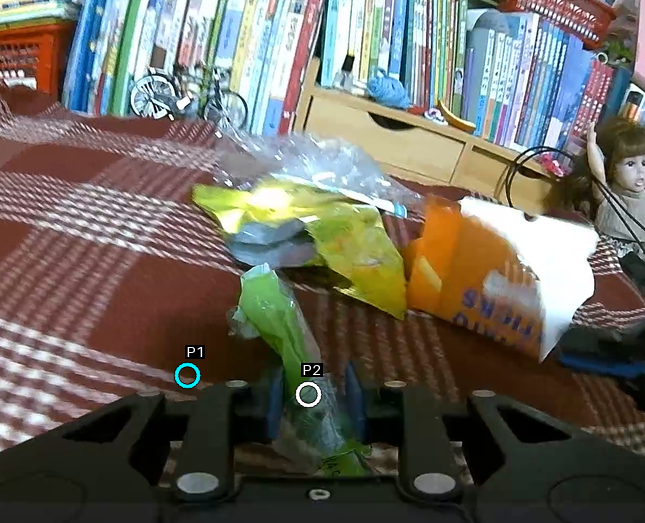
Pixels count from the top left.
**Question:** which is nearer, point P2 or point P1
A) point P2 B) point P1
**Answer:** A)

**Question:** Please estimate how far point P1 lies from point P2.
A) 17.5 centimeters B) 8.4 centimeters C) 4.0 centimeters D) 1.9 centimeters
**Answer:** B)

